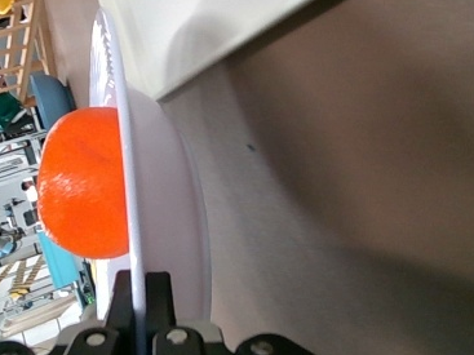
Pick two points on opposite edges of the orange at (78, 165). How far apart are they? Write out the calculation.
True size: about 6.1 cm
Edges: (75, 110), (85, 256)
Apparent size = sqrt((85 - 75)^2 + (256 - 110)^2) = 146 px
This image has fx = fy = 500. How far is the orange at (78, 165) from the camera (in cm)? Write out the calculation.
Depth = focal length * true size / apparent size = 500 * 6.1 / 146 = 20.9 cm
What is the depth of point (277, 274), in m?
0.27
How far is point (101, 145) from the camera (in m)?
0.20
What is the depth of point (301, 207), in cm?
22.1
